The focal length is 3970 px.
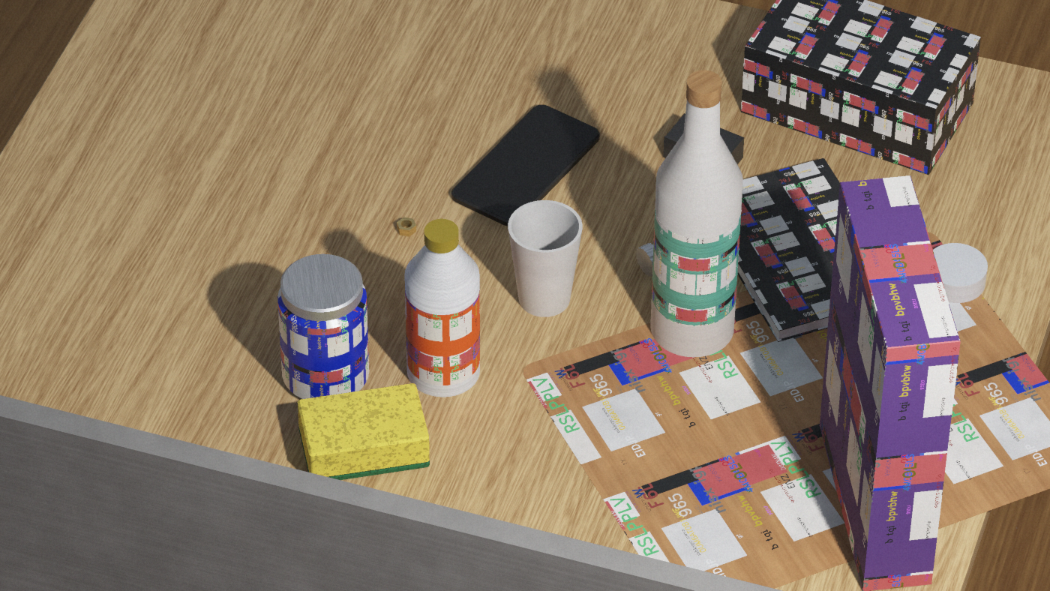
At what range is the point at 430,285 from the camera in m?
3.454

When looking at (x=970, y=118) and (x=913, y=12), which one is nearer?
(x=970, y=118)

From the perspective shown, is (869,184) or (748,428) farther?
(748,428)

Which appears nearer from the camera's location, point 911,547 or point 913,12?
point 911,547

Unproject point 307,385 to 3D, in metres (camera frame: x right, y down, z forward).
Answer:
(-0.192, 0.079, 3.517)

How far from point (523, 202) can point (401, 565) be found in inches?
31.44

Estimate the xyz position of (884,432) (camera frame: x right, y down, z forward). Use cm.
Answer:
(29.4, 11.2, 324.3)

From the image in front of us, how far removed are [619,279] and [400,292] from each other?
7.94 inches

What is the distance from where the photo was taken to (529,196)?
12.183ft

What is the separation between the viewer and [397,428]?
3464 mm

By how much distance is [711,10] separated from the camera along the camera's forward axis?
3910mm

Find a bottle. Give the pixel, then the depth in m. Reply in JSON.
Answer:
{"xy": [442, 314], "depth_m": 3.468}

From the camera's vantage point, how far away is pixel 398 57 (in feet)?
12.666

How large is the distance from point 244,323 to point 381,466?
8.86 inches

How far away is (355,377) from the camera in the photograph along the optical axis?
3523mm

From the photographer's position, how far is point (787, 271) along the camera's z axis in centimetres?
363.4

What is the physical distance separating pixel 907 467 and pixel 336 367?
53.7 centimetres

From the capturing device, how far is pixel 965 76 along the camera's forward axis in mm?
3751
